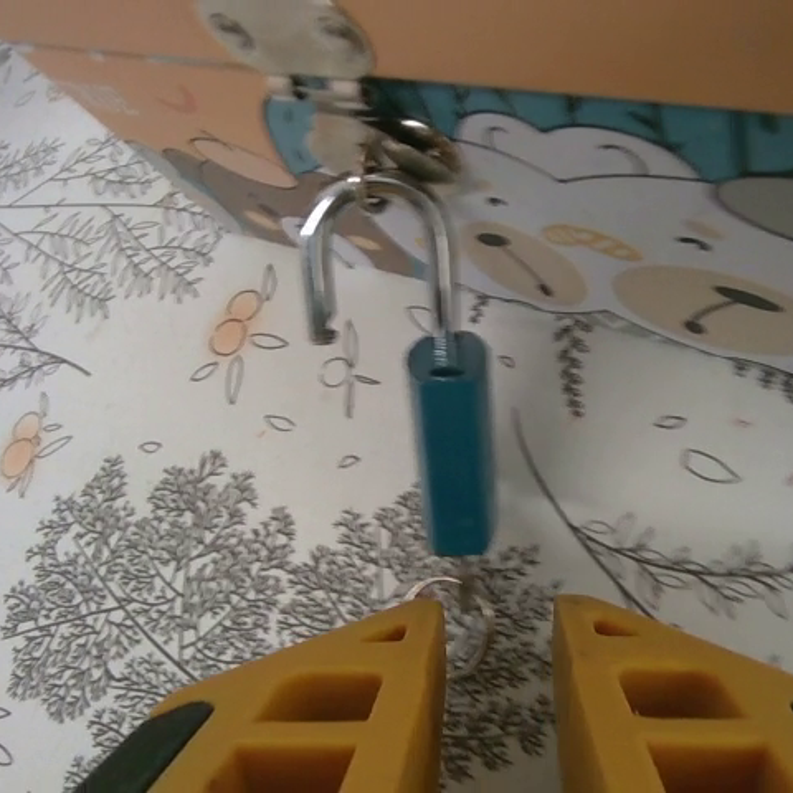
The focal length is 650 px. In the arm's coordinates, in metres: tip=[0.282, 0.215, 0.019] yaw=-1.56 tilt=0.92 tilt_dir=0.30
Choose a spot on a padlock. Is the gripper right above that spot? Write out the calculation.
Padlock: at (456, 438)
Going straight down, the gripper lands at: (516, 635)
Gap right in the image: about 0.002 m
Gap up in the image: about 0.022 m
Image right, in the arm's axes = (cos(yaw), sin(yaw)) = (cos(-1.56), sin(-1.56)) = (0.011, -1.000)
Image up, in the arm's axes = (-sin(yaw), cos(yaw)) = (1.000, 0.011)
Move = gap right * image right + gap up * image up = 0.002 * (0.011, -1.000) + 0.022 * (1.000, 0.011) = (0.022, -0.002) m
Goal = tip + move = (0.282, 0.215) + (0.022, -0.002) = (0.304, 0.213) m
Length of the move = sqrt(0.022^2 + (-0.002)^2) = 0.022 m
Lined up (within 0.02 m)? 0.022 >= 0.02, so no
